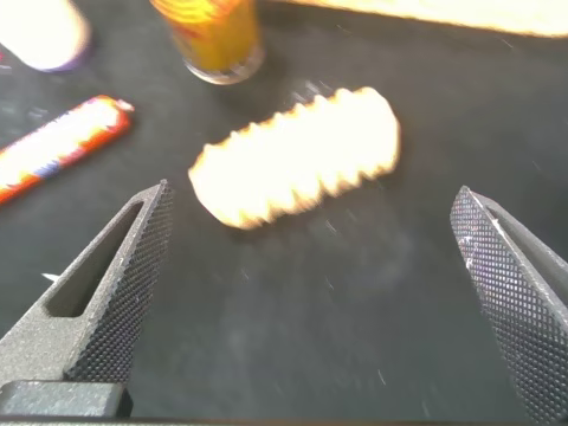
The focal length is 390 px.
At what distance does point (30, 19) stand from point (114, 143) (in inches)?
4.25

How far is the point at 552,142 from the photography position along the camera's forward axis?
0.872 feet

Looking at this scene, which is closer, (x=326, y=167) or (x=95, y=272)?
(x=95, y=272)

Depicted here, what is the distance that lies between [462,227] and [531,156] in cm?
18.8

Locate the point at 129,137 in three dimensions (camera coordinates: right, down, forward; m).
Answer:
(-0.126, -0.061, 0.313)

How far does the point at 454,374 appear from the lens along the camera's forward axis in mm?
237

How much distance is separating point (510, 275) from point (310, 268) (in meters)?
0.18

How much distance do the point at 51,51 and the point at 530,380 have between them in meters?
0.39

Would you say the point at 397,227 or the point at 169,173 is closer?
the point at 397,227

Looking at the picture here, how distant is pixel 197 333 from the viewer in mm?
267

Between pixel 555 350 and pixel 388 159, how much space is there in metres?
0.20

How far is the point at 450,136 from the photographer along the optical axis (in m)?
0.28

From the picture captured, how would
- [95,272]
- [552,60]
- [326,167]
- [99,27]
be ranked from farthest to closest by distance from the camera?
[99,27] > [552,60] > [326,167] > [95,272]

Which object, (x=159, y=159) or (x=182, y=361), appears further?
(x=159, y=159)

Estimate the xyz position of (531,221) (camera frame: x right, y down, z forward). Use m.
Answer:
(0.165, 0.006, 0.254)

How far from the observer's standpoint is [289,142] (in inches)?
10.08

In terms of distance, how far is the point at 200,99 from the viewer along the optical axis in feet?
1.03

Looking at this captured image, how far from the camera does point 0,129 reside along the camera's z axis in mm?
334

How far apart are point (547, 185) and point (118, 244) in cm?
27.3

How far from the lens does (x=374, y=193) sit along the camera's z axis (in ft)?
0.90

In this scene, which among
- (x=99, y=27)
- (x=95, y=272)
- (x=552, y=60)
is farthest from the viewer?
(x=99, y=27)

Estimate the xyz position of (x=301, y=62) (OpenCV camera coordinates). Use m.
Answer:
(0.014, -0.121, 0.310)

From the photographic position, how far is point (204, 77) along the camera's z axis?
1.035ft
